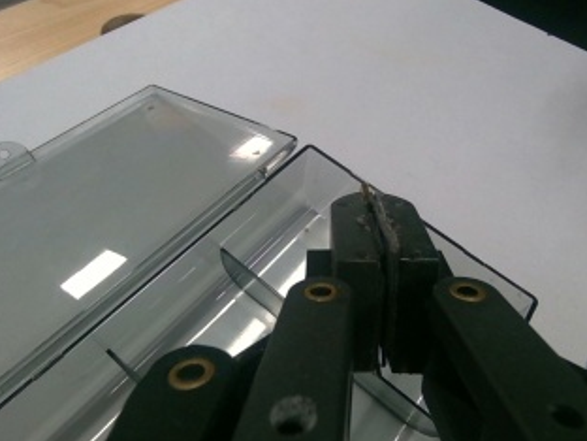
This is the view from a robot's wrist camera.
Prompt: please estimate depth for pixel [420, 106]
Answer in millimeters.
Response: 289

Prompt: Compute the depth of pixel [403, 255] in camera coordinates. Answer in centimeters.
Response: 8.0

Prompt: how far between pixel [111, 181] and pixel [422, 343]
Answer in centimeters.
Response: 19.9

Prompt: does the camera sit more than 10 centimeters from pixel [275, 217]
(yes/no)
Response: yes

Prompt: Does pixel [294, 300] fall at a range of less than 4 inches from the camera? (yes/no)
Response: yes

